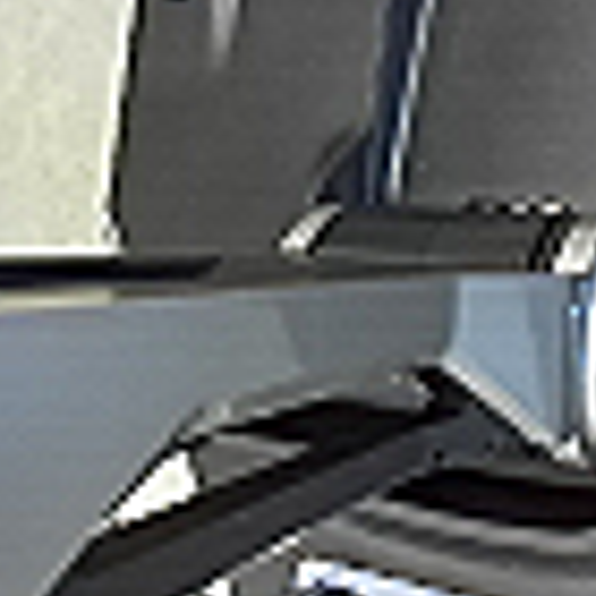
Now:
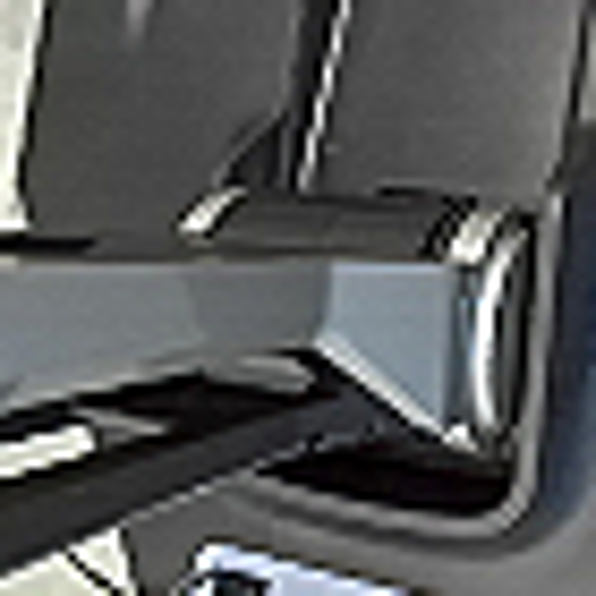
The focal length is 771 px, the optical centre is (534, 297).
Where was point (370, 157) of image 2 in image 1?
[458, 169]
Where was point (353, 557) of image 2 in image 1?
[455, 575]
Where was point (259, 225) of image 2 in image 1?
[360, 241]
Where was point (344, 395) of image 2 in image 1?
[465, 413]
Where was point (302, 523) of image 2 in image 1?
[401, 540]
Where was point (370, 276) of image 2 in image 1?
[492, 291]
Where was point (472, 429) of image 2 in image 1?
[583, 445]
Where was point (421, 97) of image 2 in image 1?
[506, 108]
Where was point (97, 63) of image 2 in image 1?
[186, 87]
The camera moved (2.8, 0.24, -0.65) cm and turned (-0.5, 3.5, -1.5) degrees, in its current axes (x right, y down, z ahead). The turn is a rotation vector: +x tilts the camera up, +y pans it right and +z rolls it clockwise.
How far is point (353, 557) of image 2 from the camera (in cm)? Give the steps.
Match in image 1: (455, 575)
Lens distortion: small
Without the rotation = (455, 575) rotated by (0.5, -3.5, 1.5) degrees = (400, 567)
Parallax in x = 400 - 353 = 47 px
Pixels from centre = 400 - 534 = -134 px
Depth = (focal length * move right - pixels from centre * move ahead) / parallax = (771 * 2.8 - (-134) * (-0.65)) / 47 = (2158.8 - 87.1) / 47 = 2071.7 / 47 = 44.1 cm
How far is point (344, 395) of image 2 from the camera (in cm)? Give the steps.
Match in image 1: (465, 413)
Lens distortion: small
Without the rotation = (465, 413) rotated by (0.5, -3.5, 1.5) degrees = (414, 404)
Parallax in x = 414 - 344 = 70 px
Pixels from centre = 414 - 534 = -120 px
Depth = (focal length * move right - pixels from centre * move ahead) / parallax = (771 * 2.8 - (-120) * (-0.65)) / 70 = (2158.8 - 78) / 70 = 2080.8 / 70 = 29.7 cm
